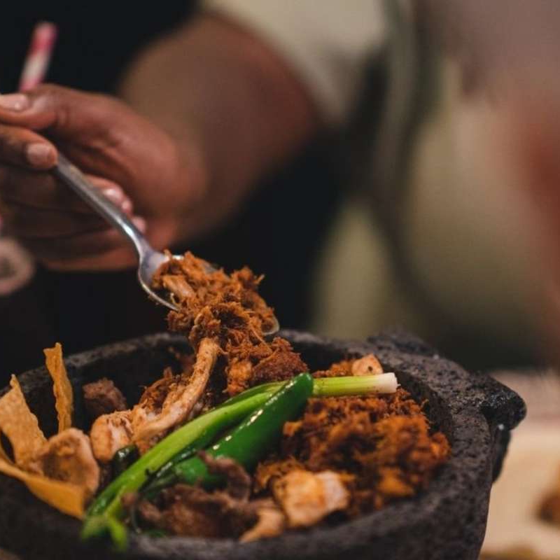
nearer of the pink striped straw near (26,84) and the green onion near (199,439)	the green onion
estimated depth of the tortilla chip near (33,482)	40.9 centimetres
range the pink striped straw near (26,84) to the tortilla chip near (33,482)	30.6 centimetres
